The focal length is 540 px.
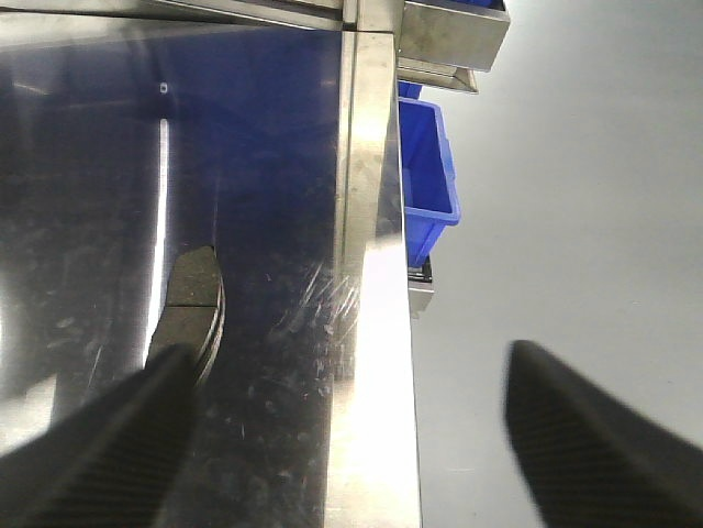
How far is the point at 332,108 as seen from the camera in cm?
50.5

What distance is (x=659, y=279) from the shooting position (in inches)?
55.70

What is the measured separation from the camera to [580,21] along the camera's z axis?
7.372ft

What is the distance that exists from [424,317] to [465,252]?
0.24m

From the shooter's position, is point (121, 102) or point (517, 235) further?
point (517, 235)

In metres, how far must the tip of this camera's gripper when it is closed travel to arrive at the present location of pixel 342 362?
0.22

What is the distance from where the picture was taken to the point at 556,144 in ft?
5.71

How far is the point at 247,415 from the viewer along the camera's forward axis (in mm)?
313

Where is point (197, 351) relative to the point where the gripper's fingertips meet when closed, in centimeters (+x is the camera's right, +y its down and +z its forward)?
(-9.0, 3.2, 20.1)

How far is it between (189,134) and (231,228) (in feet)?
0.38

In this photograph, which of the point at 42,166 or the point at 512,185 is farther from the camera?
the point at 512,185

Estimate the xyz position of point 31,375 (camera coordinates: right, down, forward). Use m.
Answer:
(-0.186, 0.076, 0.319)

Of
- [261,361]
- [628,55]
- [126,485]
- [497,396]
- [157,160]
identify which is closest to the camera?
[126,485]

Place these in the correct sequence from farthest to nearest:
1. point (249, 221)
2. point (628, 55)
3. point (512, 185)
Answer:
point (628, 55) → point (512, 185) → point (249, 221)

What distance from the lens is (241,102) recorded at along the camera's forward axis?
503 mm

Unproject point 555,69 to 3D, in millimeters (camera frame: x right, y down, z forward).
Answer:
(747, -641, 2004)

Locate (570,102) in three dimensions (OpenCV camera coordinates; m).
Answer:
(0.756, -0.490, 1.887)

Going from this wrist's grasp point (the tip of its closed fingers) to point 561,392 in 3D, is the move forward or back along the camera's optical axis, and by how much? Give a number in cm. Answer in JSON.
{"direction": "back", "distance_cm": 2.7}

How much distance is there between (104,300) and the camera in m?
0.35

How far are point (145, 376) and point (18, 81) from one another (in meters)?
0.51

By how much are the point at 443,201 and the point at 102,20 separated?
0.68 metres

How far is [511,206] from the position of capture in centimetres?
154.8

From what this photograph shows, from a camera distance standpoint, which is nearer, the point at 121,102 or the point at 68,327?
the point at 68,327

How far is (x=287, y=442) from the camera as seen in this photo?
11.99 inches

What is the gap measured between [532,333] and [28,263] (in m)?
1.13

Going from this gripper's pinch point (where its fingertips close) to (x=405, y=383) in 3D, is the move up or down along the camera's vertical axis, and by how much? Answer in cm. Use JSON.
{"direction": "down", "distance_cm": 5.4}

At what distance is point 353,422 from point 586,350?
43.63 inches
